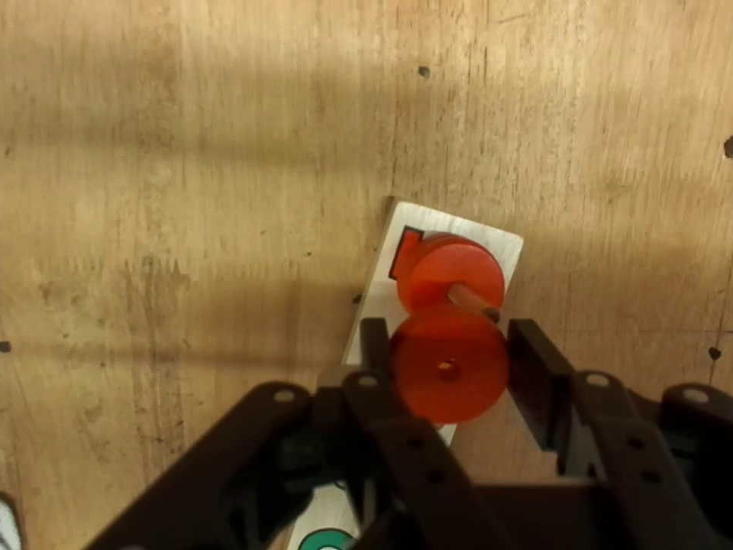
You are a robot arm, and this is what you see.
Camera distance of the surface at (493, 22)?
Approx. 8.4 inches
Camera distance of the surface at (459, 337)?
Approx. 6.3 inches
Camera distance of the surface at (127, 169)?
Approx. 8.2 inches
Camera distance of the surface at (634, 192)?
Approx. 9.2 inches
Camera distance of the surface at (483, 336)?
Approx. 6.3 inches
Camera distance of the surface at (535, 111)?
Approx. 8.8 inches
